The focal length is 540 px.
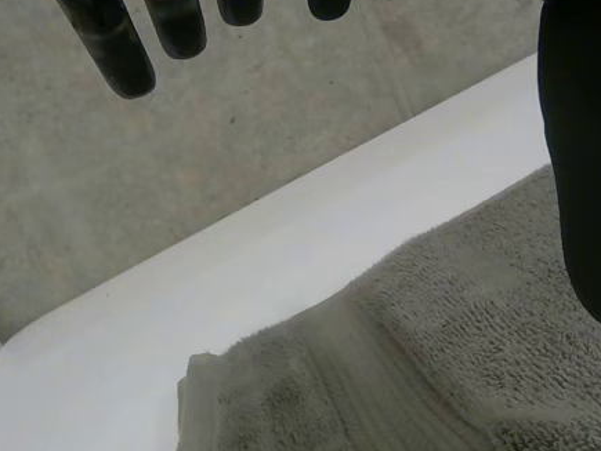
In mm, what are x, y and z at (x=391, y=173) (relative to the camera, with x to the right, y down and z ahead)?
(90, -52, 530)

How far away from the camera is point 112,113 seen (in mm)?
633

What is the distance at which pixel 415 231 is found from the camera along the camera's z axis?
1.264 ft

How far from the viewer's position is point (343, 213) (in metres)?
0.489

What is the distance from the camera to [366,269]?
36.6cm

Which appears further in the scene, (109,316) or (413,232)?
(109,316)

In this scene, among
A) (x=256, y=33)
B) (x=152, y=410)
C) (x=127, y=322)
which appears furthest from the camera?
(x=256, y=33)

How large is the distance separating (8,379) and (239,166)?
32.8 centimetres

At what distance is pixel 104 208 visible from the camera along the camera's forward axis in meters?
0.655

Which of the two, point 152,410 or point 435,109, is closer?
point 152,410

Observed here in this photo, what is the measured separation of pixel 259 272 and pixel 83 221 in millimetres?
296

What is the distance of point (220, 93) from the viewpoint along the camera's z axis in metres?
0.651

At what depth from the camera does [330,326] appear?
0.318 m

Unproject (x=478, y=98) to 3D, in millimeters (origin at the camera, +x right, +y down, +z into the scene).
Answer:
(215, -153, 636)

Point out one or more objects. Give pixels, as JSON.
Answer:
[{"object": "towel", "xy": [460, 415]}]

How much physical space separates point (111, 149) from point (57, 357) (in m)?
0.247

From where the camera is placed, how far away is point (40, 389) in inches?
17.83

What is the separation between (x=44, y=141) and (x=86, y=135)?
43 mm
